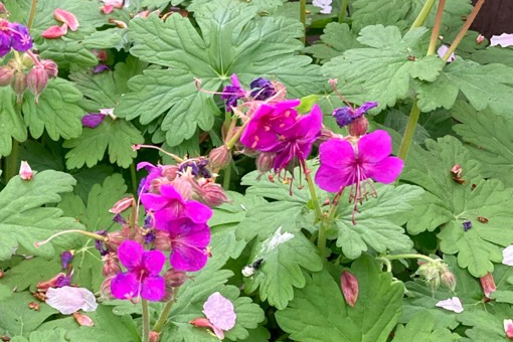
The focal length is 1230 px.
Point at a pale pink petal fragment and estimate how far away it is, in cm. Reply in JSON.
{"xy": [70, 300], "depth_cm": 42.8}
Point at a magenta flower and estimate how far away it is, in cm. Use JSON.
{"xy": [357, 163], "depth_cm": 36.8}
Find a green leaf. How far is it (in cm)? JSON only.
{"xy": [208, 64], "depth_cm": 48.9}
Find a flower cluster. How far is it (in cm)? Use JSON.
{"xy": [161, 231], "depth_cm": 35.4}
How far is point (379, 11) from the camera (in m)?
0.53
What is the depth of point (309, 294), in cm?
40.7
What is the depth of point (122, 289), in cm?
35.8
